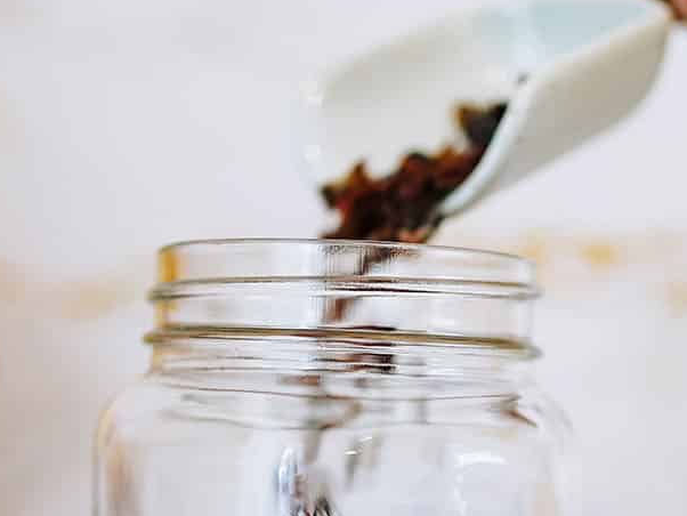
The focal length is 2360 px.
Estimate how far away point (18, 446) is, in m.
0.650
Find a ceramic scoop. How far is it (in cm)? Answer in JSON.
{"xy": [508, 64], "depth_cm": 50.9}
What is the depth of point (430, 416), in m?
0.439
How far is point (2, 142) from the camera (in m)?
0.640
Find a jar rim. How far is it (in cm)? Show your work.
Location: (344, 265)
Edge pixels: (159, 261), (535, 272)
Size in pixels = sqrt((535 - 159)^2 + (272 - 261)^2) = 376 px
Real size ≈ 6.8 cm
Distance from the camera = focal length * real size / size in pixels = 2360 * 6.8 / 376 = 42.7 cm
